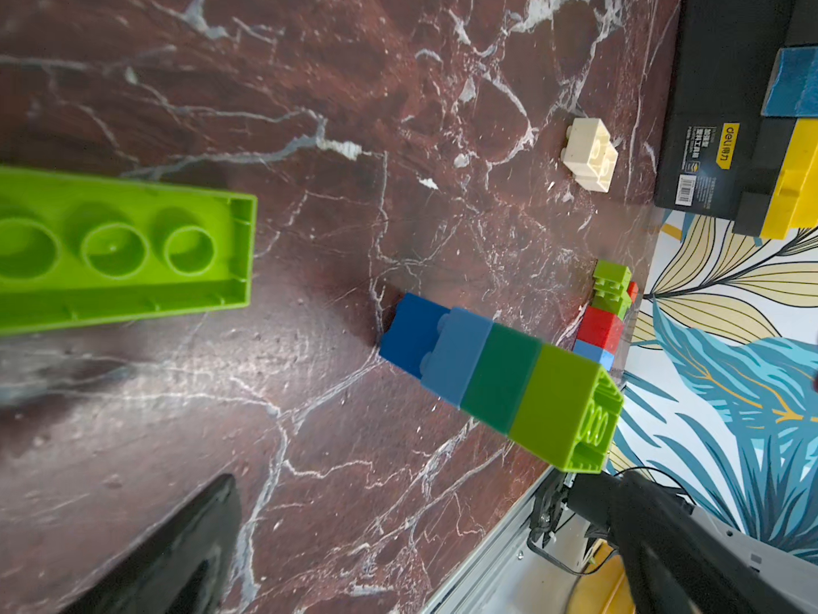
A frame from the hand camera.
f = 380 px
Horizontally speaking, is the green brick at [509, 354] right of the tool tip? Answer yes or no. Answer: Yes.
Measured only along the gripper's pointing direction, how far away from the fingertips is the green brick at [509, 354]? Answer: 42 millimetres.
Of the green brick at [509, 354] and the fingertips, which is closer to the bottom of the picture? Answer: The fingertips.
